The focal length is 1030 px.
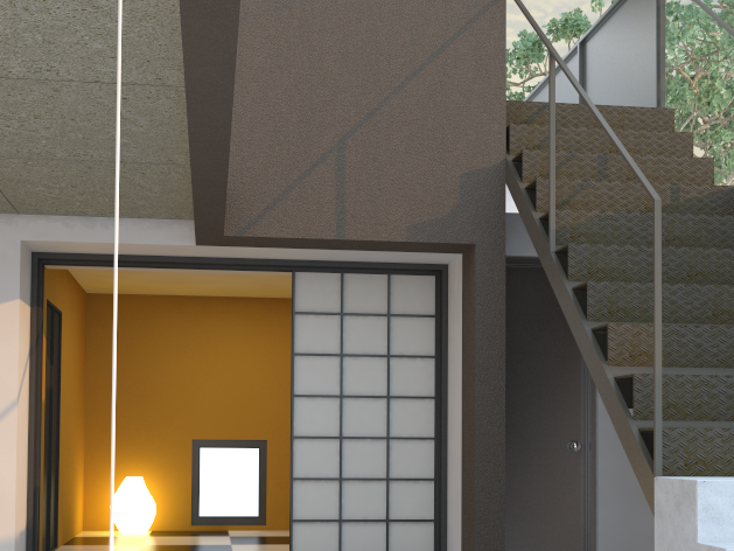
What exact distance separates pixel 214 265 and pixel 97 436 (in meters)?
3.08

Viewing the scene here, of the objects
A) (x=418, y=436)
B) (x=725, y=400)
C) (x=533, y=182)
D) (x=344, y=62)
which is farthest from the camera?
(x=418, y=436)

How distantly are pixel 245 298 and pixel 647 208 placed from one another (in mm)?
4418

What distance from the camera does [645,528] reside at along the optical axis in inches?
241

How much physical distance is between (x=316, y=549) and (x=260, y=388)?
2.94 metres

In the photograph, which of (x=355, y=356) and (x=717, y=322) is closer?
(x=717, y=322)

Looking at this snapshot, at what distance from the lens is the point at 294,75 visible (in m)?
5.91

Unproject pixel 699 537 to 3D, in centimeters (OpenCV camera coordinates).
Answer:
(114, 89, 347)

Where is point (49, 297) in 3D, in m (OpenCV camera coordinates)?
(-2.12, 0.14, 6.87)

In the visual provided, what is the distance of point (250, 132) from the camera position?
229 inches

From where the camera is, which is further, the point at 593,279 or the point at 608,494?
the point at 608,494

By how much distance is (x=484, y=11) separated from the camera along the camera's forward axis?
614 cm

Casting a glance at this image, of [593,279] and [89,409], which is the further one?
[89,409]

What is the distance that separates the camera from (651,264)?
5.03 m

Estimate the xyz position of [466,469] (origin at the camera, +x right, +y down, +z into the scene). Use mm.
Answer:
(576, 1123, 5906)

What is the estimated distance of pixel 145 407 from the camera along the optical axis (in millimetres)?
8867

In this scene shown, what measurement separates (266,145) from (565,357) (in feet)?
7.24

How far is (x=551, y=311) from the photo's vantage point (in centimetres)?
636

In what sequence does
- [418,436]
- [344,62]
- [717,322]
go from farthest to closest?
1. [418,436]
2. [344,62]
3. [717,322]

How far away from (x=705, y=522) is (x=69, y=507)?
5.61m

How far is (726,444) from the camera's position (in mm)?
3896

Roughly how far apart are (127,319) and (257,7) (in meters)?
3.85

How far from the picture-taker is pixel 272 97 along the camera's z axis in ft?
19.3
